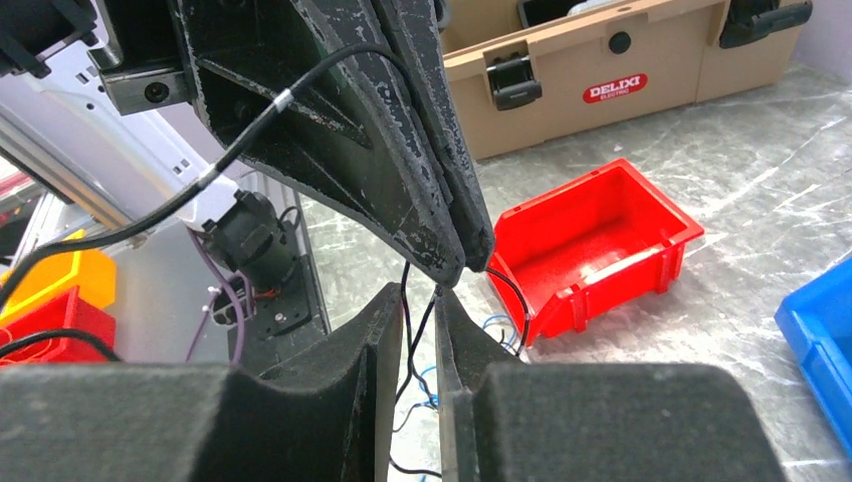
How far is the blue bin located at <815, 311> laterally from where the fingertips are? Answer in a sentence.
The left/right displacement of the blue bin located at <815, 311> relative to the tool tip is 29.6 cm to the right.
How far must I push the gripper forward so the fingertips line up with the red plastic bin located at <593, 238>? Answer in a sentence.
The red plastic bin located at <593, 238> lies ahead of the gripper tips, along the gripper axis, by 23.7 cm.
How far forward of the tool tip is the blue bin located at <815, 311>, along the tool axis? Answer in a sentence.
The approach depth from the fingertips to the blue bin located at <815, 311> is about 8.9 cm.
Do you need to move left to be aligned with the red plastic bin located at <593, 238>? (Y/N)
N
